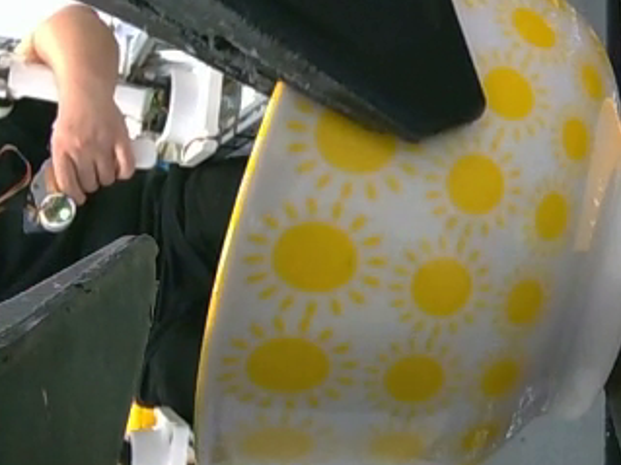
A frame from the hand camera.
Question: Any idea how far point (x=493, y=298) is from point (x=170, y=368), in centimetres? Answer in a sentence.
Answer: The distance of point (x=493, y=298) from point (x=170, y=368) is about 102.7 centimeters.

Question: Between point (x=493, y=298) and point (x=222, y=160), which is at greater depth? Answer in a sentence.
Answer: Measured from the camera, the farther of point (x=493, y=298) and point (x=222, y=160) is point (x=222, y=160).

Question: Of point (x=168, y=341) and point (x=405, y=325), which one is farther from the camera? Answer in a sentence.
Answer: Comparing point (x=168, y=341) and point (x=405, y=325), the more distant object is point (x=168, y=341).

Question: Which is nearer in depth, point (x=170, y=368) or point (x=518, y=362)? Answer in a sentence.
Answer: The nearer to the camera, of point (x=170, y=368) and point (x=518, y=362), is point (x=518, y=362).

